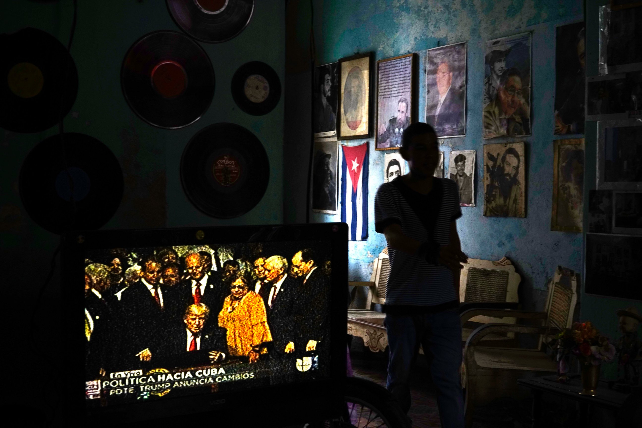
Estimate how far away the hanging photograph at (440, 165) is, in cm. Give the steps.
Opposite edges: (440, 151), (439, 178)
Actual size ~ 25.2 cm
Apparent size = sqrt((440 - 439)**2 + (178 - 151)**2) = 27 px
Focal length ~ 630 px
Distance from the camera = focal length * actual size / apparent size = 630 * 25.2 / 27 = 588.0 cm
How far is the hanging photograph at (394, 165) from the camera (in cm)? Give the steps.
Opposite edges: (390, 153), (390, 181)
Actual size ~ 28.7 cm
Apparent size = 181 - 153 = 28 px
Distance from the camera = focal length * actual size / apparent size = 630 * 28.7 / 28 = 645.8 cm
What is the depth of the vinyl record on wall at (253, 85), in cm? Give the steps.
Opposite edges: (256, 60), (256, 116)
Actual size ~ 22.4 cm
Apparent size = 116 - 60 = 56 px
Distance from the camera = focal length * actual size / apparent size = 630 * 22.4 / 56 = 252.0 cm
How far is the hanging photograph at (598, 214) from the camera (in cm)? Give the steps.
Opposite edges: (600, 190), (600, 233)
Actual size ~ 24.9 cm
Apparent size = 233 - 190 = 43 px
Distance from the camera = focal length * actual size / apparent size = 630 * 24.9 / 43 = 364.8 cm
